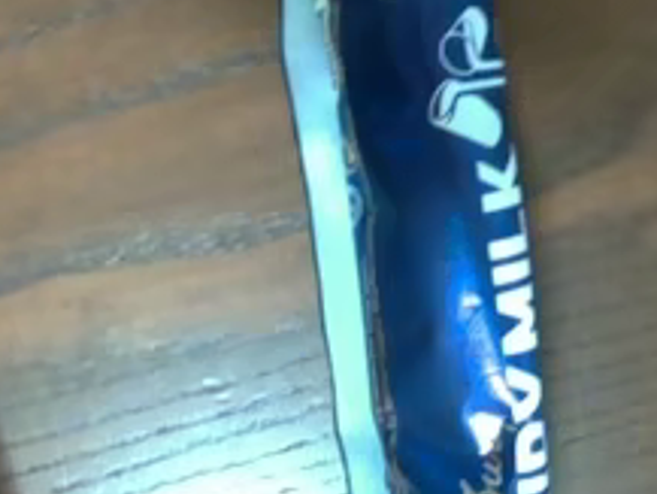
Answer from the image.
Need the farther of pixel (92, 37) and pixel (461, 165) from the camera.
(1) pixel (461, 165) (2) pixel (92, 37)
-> 2
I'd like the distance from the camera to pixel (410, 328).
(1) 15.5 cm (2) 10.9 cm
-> 1
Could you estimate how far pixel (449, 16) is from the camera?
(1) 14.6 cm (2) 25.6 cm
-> 1
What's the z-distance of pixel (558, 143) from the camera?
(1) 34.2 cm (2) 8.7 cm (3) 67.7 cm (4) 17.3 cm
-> 4
